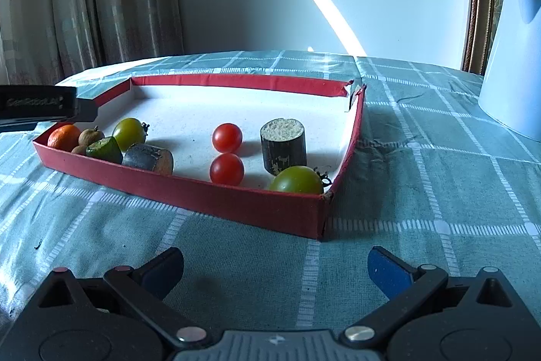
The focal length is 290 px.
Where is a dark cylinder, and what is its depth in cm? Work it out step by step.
Pixel: (283, 146)
Endpoints: (261, 149), (305, 143)
Size in the image = sqrt((305 - 261)^2 + (149 - 143)^2) = 44 px
Real size ≈ 3.2 cm
Distance from the camera = focal length * real size / size in the image = 290 * 3.2 / 44 = 21.1 cm
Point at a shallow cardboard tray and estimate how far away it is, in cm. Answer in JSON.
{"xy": [218, 200], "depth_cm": 17.1}
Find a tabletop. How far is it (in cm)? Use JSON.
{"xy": [451, 202], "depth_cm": 18.9}
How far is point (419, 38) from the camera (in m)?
0.808
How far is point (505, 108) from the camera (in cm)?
29.8
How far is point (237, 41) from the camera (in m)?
1.129
